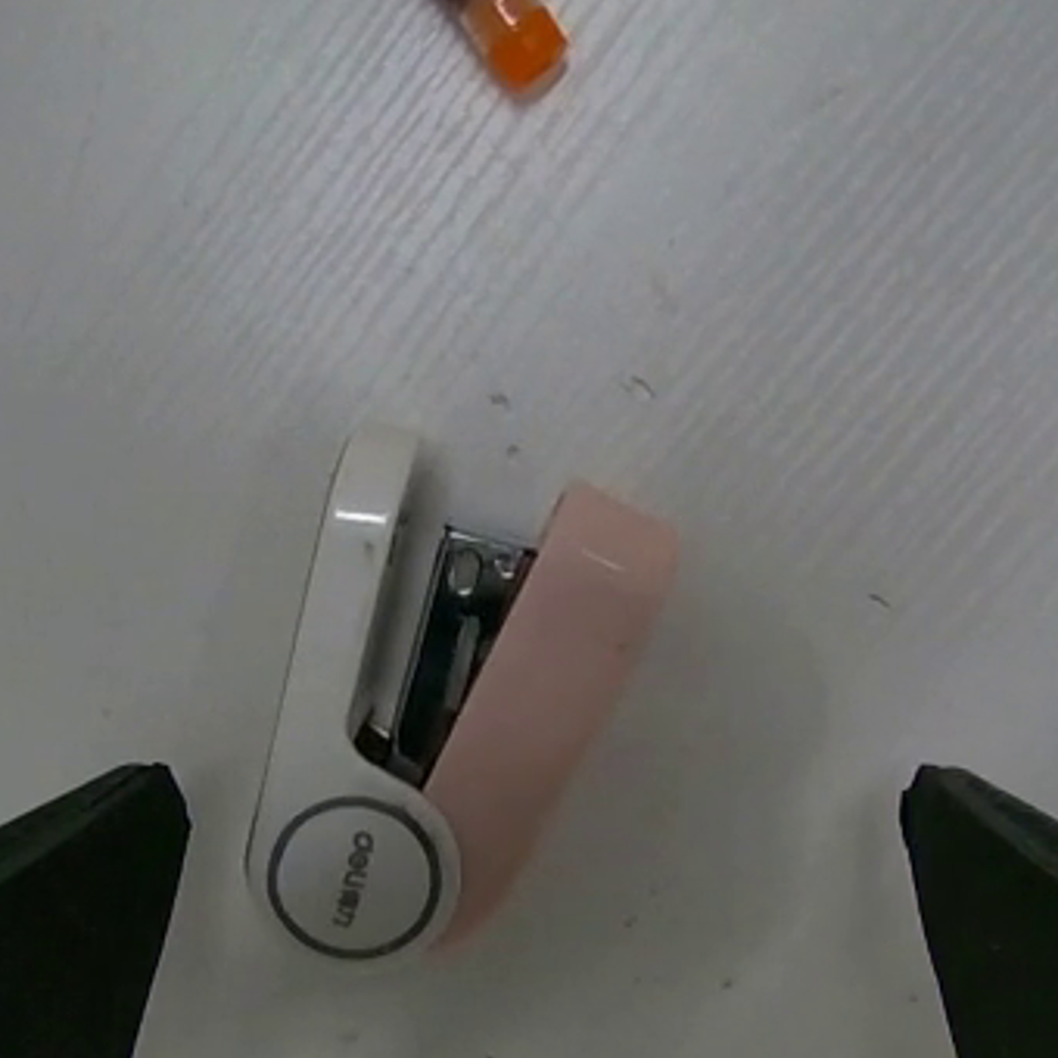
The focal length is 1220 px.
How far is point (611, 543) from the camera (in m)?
0.147
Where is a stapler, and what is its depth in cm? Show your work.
Position in the image: (412, 795)
Opposite edges: (370, 962), (499, 539)
Size in the image = sqrt((499 - 370)**2 + (962 - 539)**2) = 442 px
Actual size ~ 5.4 cm
Distance from the camera = focal length * actual size / size in the image = 1220 * 5.4 / 442 = 14.9 cm
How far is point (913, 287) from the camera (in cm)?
16.2
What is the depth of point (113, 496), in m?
0.163
